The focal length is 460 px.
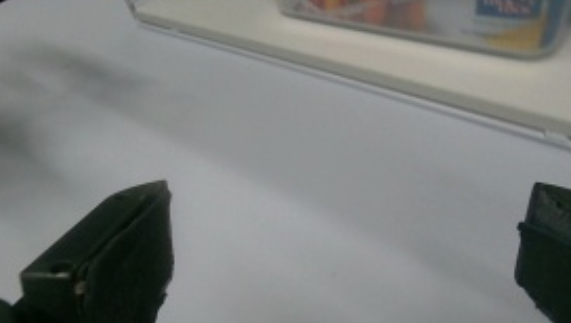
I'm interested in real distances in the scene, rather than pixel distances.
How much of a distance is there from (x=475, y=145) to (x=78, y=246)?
197 millimetres

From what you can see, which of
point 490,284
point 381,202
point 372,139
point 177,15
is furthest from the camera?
point 177,15

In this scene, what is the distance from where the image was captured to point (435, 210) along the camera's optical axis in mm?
198

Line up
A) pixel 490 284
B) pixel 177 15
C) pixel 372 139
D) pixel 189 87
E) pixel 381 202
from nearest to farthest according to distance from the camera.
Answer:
pixel 490 284, pixel 381 202, pixel 372 139, pixel 189 87, pixel 177 15

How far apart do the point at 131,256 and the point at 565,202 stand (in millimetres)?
78

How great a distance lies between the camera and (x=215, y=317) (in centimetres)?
18.4

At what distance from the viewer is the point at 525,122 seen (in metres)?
0.214

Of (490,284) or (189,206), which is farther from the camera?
(189,206)

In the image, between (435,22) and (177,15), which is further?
(177,15)

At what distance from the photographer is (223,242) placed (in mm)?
212

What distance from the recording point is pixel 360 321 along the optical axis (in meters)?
0.170

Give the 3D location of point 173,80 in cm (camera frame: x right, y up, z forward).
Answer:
(-7.8, 5.6, 32.6)

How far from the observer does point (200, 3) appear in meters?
0.378

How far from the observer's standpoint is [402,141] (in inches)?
9.21

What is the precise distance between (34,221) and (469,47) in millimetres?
258

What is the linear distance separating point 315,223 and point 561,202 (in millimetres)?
134

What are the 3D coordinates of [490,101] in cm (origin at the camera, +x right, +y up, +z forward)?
(10.0, 2.9, 22.2)

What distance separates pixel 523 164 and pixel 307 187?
0.101 m

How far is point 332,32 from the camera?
0.983 ft

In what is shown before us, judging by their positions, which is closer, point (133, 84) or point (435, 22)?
point (435, 22)

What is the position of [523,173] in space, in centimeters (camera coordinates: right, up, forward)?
(10.8, -0.5, 20.2)

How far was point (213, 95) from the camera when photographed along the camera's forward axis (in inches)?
11.92

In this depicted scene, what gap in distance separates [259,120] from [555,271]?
0.207m
